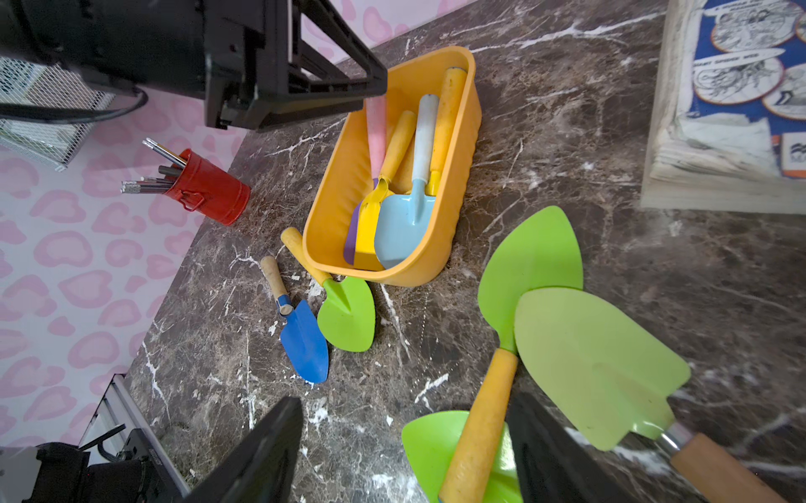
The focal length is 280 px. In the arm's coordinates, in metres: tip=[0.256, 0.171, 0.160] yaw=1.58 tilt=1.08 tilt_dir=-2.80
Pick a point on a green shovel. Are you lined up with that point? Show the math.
Green shovel: at (480, 427)
Spot straight below the gripper: (496, 420)
Error right in the image ~ -0.011 m
Error up in the image ~ -0.004 m
Image right, in the arm's axes = (cos(yaw), sin(yaw)) = (cos(1.58), sin(1.58)) = (-0.009, 1.000)
Image up, in the arm's axes = (-sin(yaw), cos(yaw)) = (-1.000, -0.009)
Move = error right * image right + error up * image up = -0.011 * (-0.009, 1.000) + (-0.004) * (-1.000, -0.009) = (0.004, -0.011) m
New position = tip + move = (0.256, 0.171) + (0.004, -0.011) = (0.260, 0.160) m
Distance to move = sqrt(0.004**2 + (-0.011)**2) = 0.012 m
Lined up (within 0.02 m)? 0.012 < 0.02, so yes
